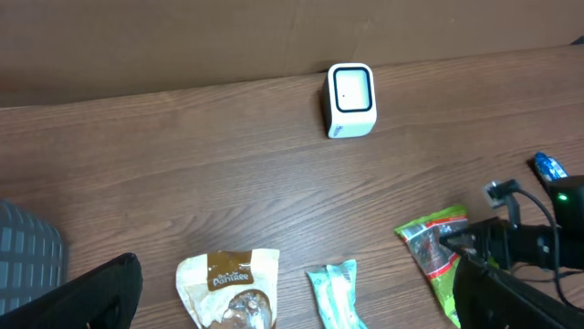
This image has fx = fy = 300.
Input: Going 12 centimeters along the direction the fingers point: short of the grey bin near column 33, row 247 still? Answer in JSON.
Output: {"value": true}
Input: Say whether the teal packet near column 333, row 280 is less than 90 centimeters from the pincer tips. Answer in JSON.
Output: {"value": true}
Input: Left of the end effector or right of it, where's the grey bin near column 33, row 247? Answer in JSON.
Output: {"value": "left"}
